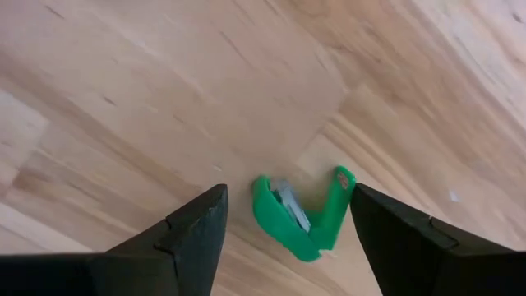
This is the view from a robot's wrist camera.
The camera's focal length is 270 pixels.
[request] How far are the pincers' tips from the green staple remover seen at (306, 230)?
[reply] 0.8 inches
